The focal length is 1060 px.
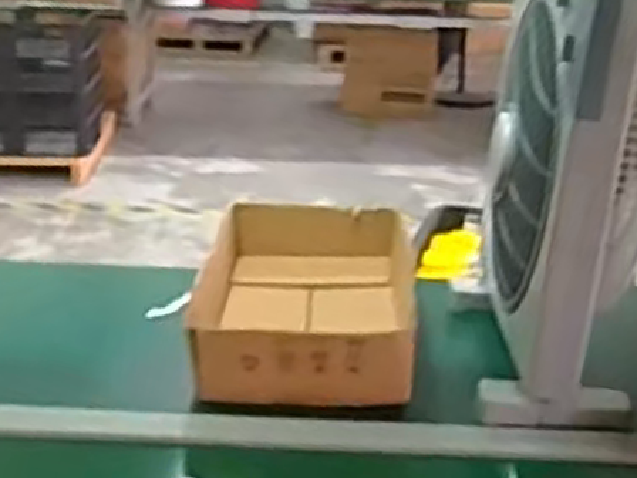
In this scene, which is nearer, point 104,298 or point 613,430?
point 613,430

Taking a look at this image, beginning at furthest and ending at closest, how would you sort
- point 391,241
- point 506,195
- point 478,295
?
point 391,241, point 478,295, point 506,195

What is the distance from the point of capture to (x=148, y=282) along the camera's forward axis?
1.270 metres

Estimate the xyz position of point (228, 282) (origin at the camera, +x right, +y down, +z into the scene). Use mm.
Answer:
(-109, 53, 1281)

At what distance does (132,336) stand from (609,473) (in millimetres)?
539

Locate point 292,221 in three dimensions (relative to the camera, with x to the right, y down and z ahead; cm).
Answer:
(-3.4, -2.3, 137.4)

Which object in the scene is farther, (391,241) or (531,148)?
(391,241)

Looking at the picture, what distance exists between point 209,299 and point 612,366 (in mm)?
438

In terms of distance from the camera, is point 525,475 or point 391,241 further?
point 391,241

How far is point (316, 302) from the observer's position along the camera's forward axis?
1261 mm

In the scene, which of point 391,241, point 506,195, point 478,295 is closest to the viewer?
point 506,195

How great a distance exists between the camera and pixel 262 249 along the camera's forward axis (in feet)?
4.503

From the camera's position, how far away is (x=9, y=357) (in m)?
1.165

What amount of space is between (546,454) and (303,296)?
379mm

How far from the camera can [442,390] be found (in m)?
1.240

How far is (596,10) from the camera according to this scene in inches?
34.02

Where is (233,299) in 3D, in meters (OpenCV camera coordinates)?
(-0.100, 0.072, 1.253)

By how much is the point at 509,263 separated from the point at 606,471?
0.218 meters

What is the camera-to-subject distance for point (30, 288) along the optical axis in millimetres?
1260

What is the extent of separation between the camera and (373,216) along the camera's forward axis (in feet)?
4.499

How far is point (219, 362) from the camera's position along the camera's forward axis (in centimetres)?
100.3

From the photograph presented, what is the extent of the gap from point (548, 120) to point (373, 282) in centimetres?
40.6

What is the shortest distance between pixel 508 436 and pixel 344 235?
1.438ft
